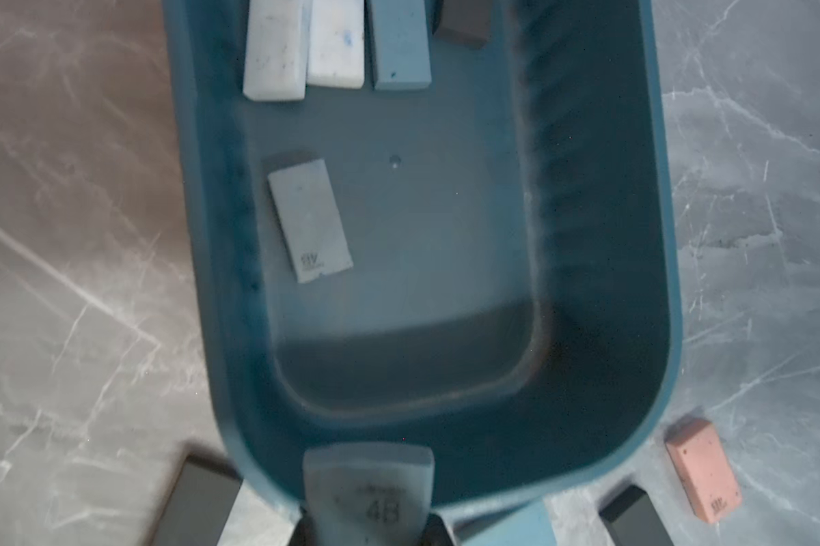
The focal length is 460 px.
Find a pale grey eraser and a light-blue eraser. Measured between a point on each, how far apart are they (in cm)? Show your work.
Pale grey eraser: at (302, 187), depth ≈ 19.1 cm
Light-blue eraser: at (398, 19), depth ≈ 19.9 cm
Offset across the image ≈ 8.1 cm
Depth offset = 19.9 - 19.1 = 0.8 cm
Distance = √(offset across the image² + depth offset²) = √(8.1² + 0.8²) = 8.1 cm
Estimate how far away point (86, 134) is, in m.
0.185
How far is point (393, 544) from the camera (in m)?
0.087
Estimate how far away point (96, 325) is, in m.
0.186
